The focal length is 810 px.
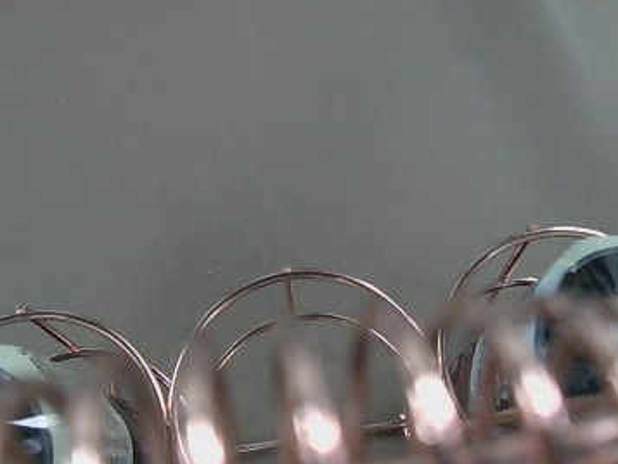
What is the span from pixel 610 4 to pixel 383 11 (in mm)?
125

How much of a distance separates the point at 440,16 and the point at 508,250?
0.452 feet

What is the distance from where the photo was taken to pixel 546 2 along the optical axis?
0.44 metres

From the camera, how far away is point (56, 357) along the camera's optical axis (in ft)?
1.23

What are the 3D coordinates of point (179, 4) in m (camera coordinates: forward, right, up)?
(0.447, -0.071, 0.124)

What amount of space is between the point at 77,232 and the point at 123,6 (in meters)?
0.13

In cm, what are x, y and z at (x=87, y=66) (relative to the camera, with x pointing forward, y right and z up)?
(43.4, -11.7, 8.7)

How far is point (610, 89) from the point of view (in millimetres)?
424

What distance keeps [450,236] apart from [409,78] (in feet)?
0.30

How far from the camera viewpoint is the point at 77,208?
15.93 inches

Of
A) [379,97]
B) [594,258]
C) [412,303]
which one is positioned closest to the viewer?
[594,258]

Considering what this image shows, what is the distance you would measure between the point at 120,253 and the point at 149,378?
0.07 meters

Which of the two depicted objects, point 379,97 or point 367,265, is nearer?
point 367,265

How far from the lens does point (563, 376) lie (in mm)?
285

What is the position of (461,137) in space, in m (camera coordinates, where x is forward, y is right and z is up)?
(0.415, 0.078, 0.049)

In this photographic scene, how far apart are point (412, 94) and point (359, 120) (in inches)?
1.27

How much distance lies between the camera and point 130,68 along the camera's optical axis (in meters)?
0.43

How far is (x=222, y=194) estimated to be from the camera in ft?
1.33

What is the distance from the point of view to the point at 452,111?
420 mm

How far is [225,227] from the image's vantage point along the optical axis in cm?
39.9

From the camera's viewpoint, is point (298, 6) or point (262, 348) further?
point (298, 6)

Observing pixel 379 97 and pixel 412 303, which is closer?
pixel 412 303

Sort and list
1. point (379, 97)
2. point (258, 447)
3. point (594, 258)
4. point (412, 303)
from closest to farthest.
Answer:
point (594, 258), point (258, 447), point (412, 303), point (379, 97)
